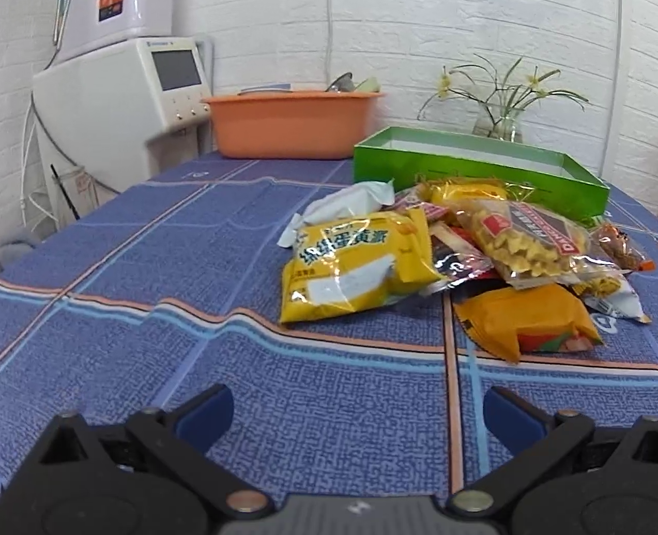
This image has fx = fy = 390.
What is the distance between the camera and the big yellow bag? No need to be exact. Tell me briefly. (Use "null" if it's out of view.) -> 23 cm or so.
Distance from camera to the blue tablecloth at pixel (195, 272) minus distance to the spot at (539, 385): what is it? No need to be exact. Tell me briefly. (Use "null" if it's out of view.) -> Just about 11 cm.
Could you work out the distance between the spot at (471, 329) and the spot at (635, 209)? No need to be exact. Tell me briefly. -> Approximately 52 cm.
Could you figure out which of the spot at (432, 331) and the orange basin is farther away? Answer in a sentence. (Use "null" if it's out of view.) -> The orange basin is further away.
